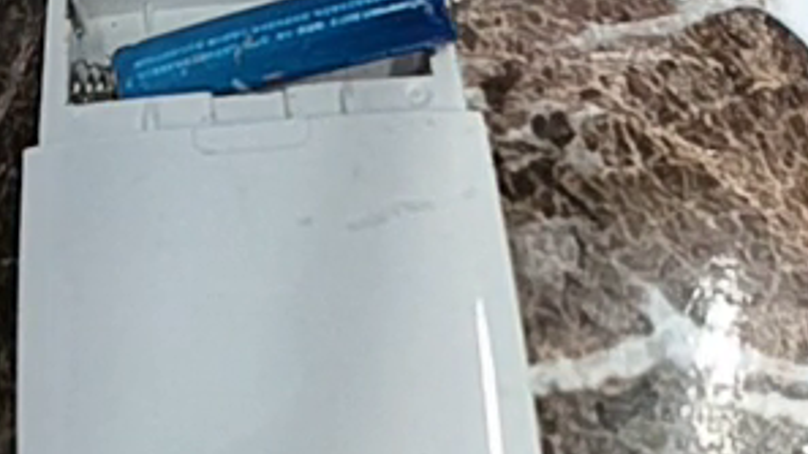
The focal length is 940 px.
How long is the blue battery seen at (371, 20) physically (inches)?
approx. 1.6 inches
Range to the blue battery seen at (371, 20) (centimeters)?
approx. 10.5 centimeters
